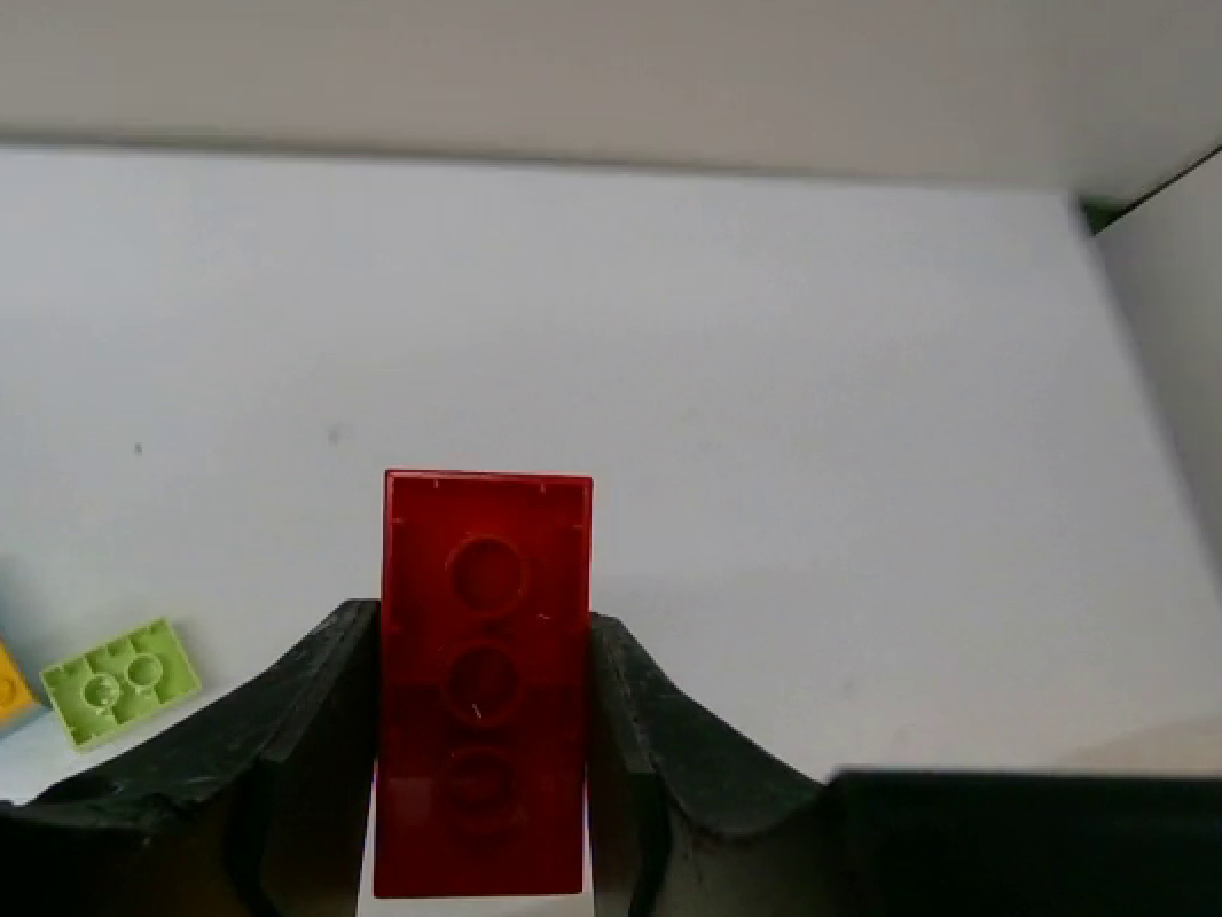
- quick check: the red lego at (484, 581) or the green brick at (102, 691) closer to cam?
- the red lego
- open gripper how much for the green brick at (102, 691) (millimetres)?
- roughly 30 mm
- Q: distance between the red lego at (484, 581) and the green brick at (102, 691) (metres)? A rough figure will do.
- roughly 0.24 m
